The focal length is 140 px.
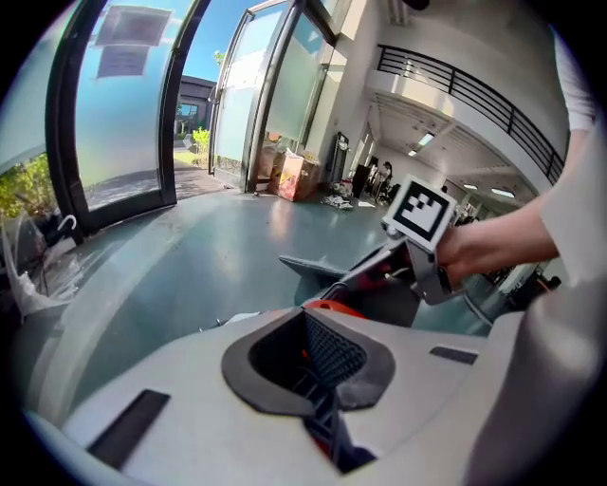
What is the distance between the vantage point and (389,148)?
5422mm

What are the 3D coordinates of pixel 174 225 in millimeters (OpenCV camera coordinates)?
(-831, -101, 760)

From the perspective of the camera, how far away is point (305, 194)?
183.9 cm

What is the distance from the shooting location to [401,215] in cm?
13.8

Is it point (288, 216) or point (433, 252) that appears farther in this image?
point (288, 216)

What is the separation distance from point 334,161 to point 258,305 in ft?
8.110

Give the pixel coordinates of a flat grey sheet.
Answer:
(312, 268)

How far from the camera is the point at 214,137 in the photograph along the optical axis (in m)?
1.341

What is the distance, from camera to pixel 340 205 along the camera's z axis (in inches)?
77.61

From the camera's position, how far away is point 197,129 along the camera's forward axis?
2317 millimetres

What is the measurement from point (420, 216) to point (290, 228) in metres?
1.027

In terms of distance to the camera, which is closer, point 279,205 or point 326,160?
point 279,205

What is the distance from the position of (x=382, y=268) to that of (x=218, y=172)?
2.003 m

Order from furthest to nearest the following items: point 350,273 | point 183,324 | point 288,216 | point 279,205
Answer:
point 279,205 > point 288,216 > point 183,324 > point 350,273

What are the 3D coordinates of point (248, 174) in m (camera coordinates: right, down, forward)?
(-0.570, -0.710, 1.397)

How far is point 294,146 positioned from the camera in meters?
1.925

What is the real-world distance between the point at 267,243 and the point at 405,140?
255.51 inches

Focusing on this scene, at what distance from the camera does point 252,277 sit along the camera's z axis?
65.3 cm
